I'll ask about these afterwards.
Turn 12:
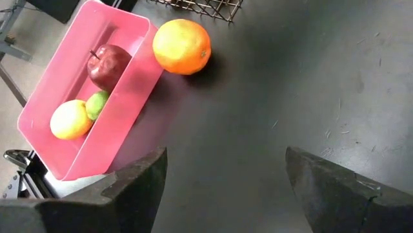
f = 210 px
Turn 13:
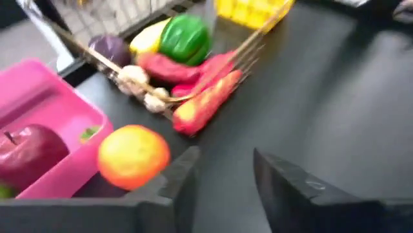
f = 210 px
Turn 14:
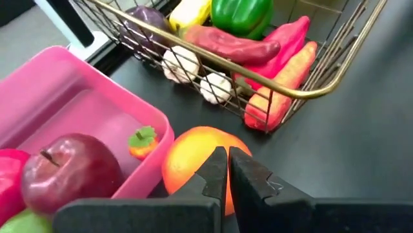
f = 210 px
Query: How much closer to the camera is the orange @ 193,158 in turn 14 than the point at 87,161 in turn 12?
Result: 13.9 cm
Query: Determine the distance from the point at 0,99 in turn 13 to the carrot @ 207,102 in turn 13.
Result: 29.1 cm
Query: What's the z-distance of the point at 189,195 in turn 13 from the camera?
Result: 7.6 cm
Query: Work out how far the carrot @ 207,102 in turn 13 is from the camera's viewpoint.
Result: 29.1 cm
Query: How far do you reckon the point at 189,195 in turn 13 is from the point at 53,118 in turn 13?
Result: 33.6 cm
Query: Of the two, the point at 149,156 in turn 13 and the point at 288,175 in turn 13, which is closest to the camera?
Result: the point at 288,175 in turn 13
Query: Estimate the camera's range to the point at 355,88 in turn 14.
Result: 24.3 cm
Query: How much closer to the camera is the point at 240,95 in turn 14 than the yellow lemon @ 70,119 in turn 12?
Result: 8.5 cm
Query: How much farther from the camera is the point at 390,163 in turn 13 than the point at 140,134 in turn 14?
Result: 5.6 cm
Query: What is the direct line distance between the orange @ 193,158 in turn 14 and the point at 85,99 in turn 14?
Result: 19.8 cm
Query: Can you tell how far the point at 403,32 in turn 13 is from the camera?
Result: 41.1 cm
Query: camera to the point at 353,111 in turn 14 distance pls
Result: 23.0 cm
